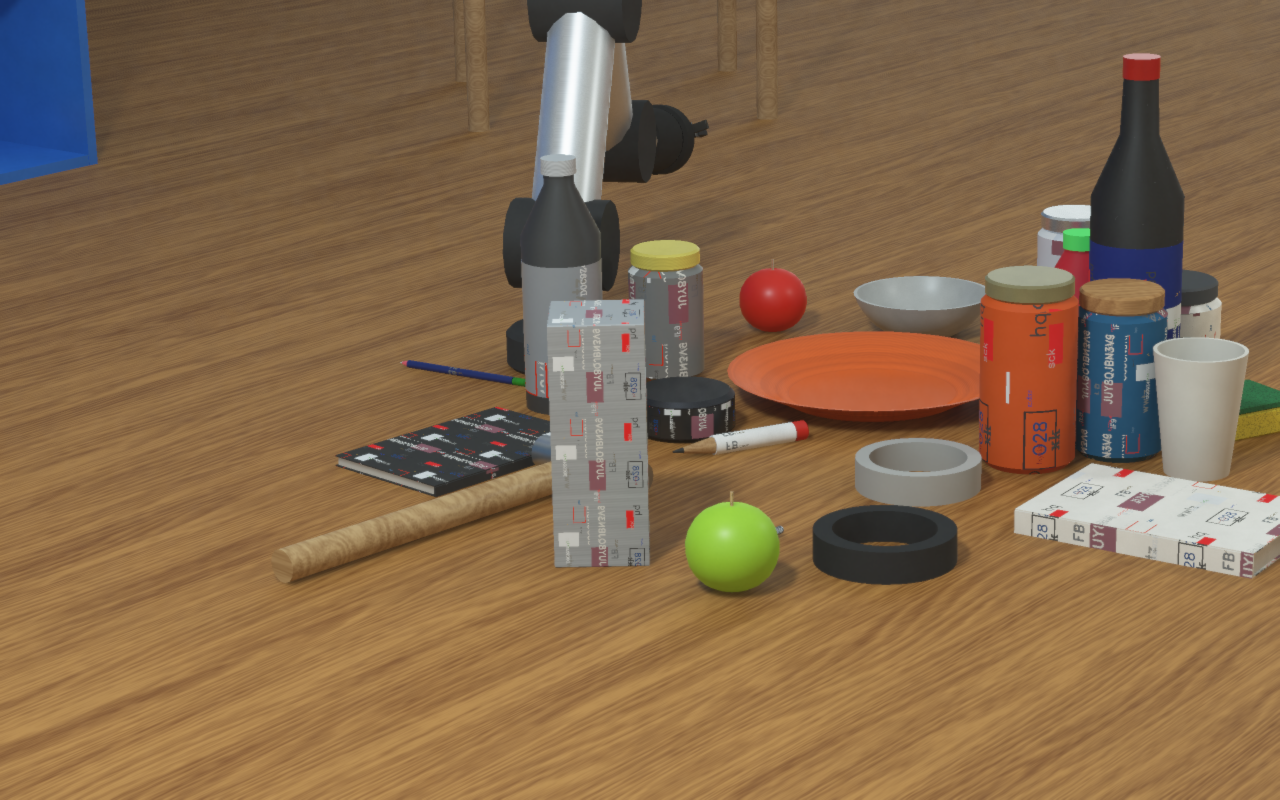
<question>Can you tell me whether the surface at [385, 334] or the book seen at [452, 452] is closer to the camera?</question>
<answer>book seen at [452, 452]</answer>
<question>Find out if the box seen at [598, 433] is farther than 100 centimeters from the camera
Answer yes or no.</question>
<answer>Yes.</answer>
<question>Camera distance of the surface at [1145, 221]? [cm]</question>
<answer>221</answer>
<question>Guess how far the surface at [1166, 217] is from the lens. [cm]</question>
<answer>221</answer>
